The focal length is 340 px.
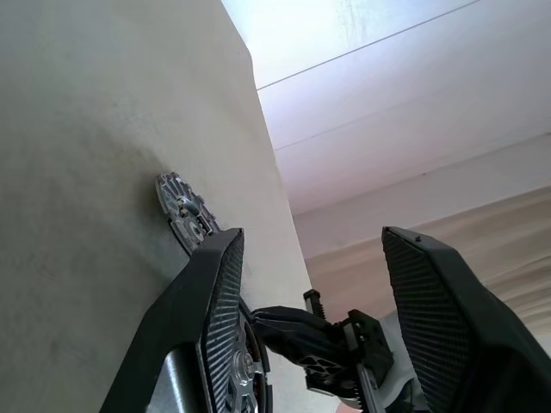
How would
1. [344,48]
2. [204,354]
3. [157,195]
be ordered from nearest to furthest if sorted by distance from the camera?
[204,354] → [157,195] → [344,48]

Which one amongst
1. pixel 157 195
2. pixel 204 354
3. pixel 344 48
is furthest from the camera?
pixel 344 48

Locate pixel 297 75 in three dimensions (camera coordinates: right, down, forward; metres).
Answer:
(0.060, -0.401, 1.014)

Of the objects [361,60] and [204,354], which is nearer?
[204,354]

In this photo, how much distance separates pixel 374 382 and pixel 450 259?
180 millimetres

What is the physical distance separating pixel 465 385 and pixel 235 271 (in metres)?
0.059

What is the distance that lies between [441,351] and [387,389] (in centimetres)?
17.7

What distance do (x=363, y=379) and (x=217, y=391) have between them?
18.0 centimetres

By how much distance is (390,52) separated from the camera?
1.012 metres

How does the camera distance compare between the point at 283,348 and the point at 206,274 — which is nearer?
the point at 206,274

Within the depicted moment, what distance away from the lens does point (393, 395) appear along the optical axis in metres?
0.217

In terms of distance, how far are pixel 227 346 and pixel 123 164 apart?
152mm

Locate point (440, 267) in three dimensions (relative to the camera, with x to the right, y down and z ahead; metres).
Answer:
(0.036, 0.013, 0.074)

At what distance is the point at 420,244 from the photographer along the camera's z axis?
0.275ft

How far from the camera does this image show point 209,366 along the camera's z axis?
0.213 ft

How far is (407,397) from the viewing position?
216 mm

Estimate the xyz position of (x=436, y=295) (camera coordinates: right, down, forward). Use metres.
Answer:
(0.034, 0.019, 0.072)

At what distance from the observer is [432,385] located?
0.247 ft

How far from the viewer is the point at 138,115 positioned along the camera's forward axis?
233 millimetres

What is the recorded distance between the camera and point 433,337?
0.244ft

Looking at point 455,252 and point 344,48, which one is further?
point 344,48

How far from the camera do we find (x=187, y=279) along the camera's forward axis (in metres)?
0.072

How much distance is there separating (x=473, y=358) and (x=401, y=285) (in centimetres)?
3.5
